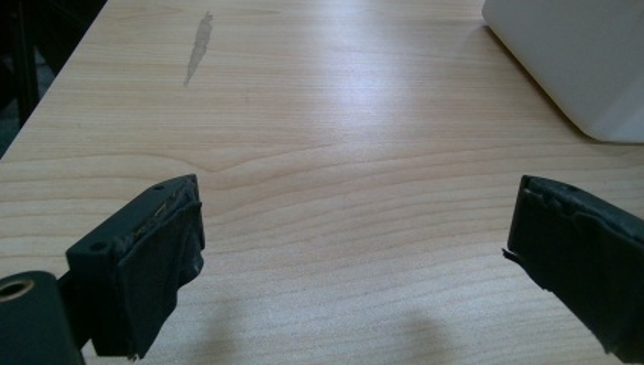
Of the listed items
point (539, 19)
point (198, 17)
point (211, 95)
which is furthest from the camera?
point (198, 17)

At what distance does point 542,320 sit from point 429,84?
5.79 inches

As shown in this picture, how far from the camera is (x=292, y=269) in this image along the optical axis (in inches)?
4.84

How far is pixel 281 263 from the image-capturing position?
0.407 feet

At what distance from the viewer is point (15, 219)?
0.416ft

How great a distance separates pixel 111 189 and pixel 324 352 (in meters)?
0.110

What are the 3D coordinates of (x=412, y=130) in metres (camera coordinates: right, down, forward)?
(0.049, -0.029, 0.181)

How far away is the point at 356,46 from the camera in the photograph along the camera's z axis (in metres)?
0.236

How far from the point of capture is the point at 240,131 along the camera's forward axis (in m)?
0.169

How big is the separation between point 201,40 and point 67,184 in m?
0.131

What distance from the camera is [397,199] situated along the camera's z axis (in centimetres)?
14.9

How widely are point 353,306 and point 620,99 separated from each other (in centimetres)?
17.0

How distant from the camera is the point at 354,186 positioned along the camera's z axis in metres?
0.152

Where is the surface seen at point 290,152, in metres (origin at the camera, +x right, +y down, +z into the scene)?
(-0.015, -0.015, 0.162)

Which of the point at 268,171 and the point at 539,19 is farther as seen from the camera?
the point at 539,19

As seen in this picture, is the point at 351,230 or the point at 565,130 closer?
the point at 351,230

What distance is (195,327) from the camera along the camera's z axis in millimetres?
107

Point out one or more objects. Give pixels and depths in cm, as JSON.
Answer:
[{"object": "grey scuff", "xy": [198, 49], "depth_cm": 21.5}]
